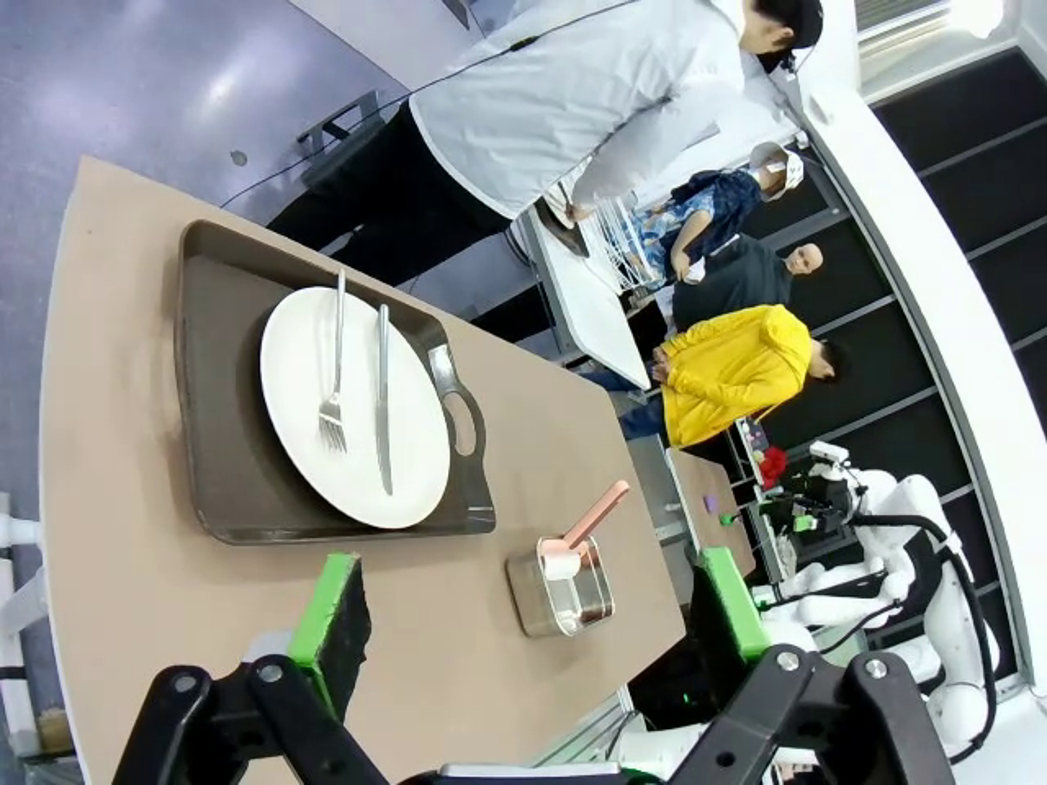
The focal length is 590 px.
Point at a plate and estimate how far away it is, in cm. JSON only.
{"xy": [300, 327], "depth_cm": 53.0}
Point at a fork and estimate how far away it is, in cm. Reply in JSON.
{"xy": [332, 434], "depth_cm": 52.6}
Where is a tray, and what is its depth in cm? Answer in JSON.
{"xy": [252, 499], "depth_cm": 43.4}
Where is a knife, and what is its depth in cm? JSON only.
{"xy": [383, 309], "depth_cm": 64.3}
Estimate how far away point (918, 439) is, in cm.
325.1
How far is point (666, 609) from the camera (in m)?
1.129
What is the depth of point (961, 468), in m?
3.077
